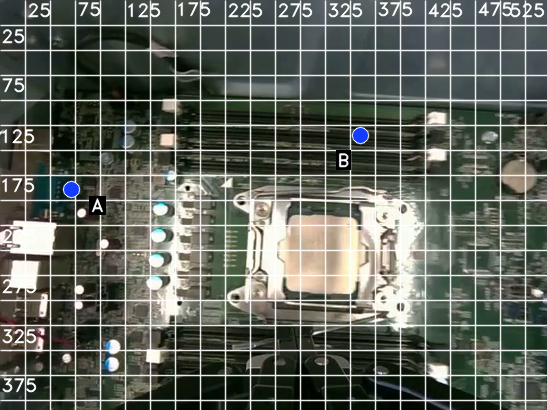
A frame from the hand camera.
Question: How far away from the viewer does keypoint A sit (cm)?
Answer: 19.8

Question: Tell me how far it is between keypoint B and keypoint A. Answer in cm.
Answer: 17.3

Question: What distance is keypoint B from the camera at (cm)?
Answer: 19.9

